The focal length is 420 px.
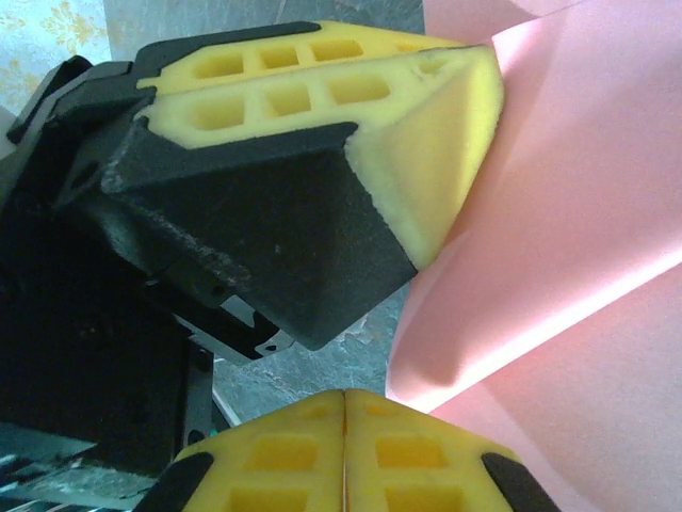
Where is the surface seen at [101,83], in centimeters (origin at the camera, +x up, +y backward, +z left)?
(3.3, -8.0, 4.7)

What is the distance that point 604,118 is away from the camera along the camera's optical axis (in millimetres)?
69

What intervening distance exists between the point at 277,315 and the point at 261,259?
0.02 metres

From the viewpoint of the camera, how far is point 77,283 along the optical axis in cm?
6.8

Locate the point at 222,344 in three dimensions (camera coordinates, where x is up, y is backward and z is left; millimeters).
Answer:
(-22, -98, 29)

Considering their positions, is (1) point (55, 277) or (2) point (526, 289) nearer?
(1) point (55, 277)

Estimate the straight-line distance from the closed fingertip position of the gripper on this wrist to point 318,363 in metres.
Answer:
0.08

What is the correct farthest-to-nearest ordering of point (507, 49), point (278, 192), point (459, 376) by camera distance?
point (459, 376) > point (507, 49) > point (278, 192)

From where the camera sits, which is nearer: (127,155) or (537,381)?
(127,155)

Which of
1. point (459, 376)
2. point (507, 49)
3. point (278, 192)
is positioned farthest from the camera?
point (459, 376)

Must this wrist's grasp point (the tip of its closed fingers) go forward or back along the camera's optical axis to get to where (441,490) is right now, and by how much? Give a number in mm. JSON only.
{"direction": "back", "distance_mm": 35}

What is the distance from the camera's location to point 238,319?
0.335 ft

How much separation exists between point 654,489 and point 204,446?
0.08 metres

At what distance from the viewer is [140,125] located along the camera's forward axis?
0.07 meters

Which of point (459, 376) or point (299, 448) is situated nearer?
point (299, 448)

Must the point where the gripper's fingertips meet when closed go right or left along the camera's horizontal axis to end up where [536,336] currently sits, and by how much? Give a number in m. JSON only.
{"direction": "right", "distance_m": 0.039}

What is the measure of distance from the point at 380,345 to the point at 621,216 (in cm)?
8.1

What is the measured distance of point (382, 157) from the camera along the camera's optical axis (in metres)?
0.06

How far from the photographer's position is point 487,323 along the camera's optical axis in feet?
0.31

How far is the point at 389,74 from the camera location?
72 millimetres

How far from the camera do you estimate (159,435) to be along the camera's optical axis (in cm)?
7.6

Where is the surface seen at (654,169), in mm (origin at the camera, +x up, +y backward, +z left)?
(13, -65, -49)

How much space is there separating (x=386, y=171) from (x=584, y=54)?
0.136 ft

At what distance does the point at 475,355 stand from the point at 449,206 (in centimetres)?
4.0

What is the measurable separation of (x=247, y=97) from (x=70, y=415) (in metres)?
0.06

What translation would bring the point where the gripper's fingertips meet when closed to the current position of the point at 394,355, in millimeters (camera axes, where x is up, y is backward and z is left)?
(4, -31, -14)

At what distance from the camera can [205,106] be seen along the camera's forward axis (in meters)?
0.07
